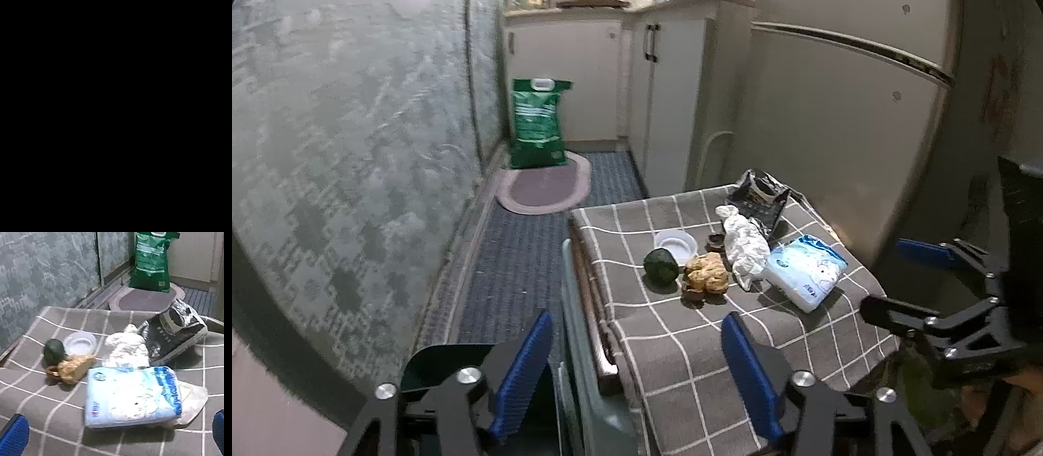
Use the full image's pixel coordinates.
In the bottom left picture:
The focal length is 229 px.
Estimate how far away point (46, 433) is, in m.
0.177
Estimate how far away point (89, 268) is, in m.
1.068
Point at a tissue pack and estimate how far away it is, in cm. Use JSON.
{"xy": [131, 395], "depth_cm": 17.6}
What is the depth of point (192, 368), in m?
0.242
